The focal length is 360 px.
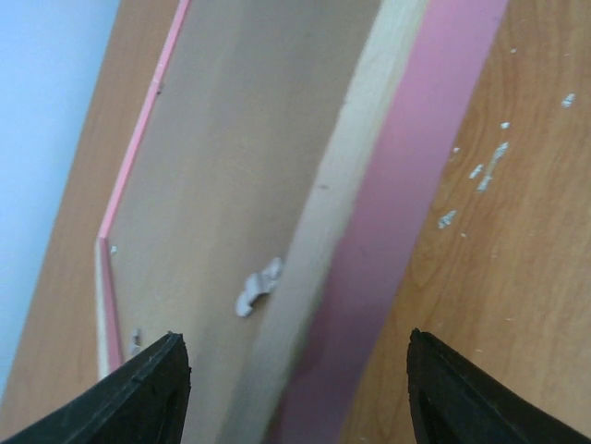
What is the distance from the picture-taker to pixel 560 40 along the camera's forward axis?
20.7 centimetres

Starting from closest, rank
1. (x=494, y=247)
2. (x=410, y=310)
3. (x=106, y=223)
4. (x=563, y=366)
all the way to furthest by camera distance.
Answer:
1. (x=563, y=366)
2. (x=494, y=247)
3. (x=410, y=310)
4. (x=106, y=223)

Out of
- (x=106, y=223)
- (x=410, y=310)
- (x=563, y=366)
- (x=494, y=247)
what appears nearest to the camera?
(x=563, y=366)

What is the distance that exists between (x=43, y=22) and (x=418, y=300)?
64.8 cm

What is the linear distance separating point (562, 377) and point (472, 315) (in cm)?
4.9

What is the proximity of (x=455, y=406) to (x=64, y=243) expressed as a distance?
1.964ft

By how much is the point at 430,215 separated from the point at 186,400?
0.189 meters

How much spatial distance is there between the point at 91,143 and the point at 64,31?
0.186m

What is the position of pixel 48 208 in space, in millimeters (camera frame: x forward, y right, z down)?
(590, -402, -24)

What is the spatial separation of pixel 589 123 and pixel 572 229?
0.192 ft

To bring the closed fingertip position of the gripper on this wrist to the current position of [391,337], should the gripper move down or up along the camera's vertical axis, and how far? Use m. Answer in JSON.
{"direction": "down", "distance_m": 0.039}

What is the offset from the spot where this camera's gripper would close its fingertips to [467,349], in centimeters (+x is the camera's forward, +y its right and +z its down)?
(11.2, 10.0, 3.8)

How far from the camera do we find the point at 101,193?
1.625 ft

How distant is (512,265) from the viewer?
20.2 cm

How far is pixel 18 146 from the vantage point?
0.541m

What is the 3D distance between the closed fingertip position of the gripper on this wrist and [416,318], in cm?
15.4

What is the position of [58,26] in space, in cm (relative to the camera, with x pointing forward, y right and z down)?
(55.0, -36.0, -30.3)

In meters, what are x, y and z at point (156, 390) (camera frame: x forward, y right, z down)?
(0.075, -0.029, 0.035)

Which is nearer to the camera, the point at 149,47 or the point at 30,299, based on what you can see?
the point at 149,47

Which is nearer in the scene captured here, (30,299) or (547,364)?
(547,364)

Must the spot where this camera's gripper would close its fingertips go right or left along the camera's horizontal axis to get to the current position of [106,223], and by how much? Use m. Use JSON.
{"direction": "left", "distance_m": 0.240}

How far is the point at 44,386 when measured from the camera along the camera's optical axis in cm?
49.5

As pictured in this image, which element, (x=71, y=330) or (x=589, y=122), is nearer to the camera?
(x=589, y=122)

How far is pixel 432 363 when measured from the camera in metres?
0.078

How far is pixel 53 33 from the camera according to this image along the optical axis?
0.547 meters

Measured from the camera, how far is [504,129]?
21.6 cm

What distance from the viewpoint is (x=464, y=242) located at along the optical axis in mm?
218
